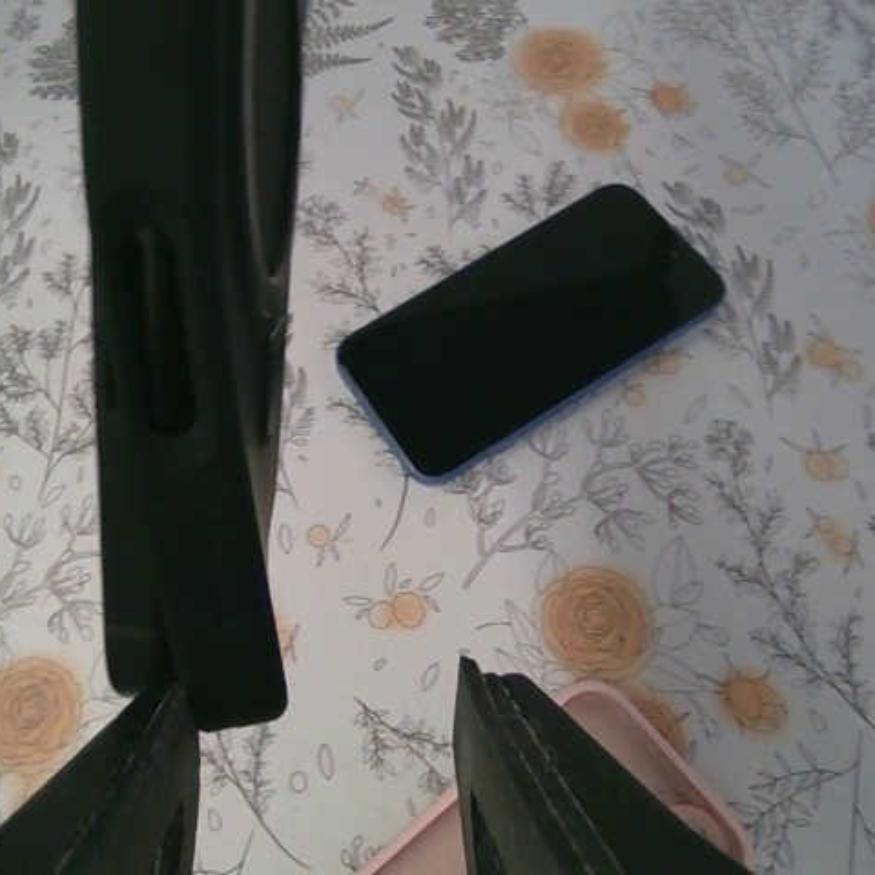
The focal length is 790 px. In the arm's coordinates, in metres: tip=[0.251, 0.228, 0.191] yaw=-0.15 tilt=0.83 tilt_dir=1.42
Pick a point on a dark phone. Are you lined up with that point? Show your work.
Dark phone: at (536, 329)
Going straight down, the gripper lands at: (352, 750)
Error right in the image ≈ 0.073 m
Error up in the image ≈ 0.155 m
Image right, in the arm's axes = (cos(yaw), sin(yaw)) = (cos(-0.15), sin(-0.15)) = (0.989, -0.149)
Image up, in the arm's axes = (-sin(yaw), cos(yaw)) = (0.149, 0.989)
Move = error right × image right + error up × image up = 0.073 × (0.989, -0.149) + 0.155 × (0.149, 0.989) = (0.095, 0.142) m
Goal = tip + move = (0.251, 0.228) + (0.095, 0.142) = (0.346, 0.370) m
Length of the move = √(0.095² + 0.142²) = 0.171 m
Lined up (within 0.02 m)? 0.171 ≥ 0.02, so no
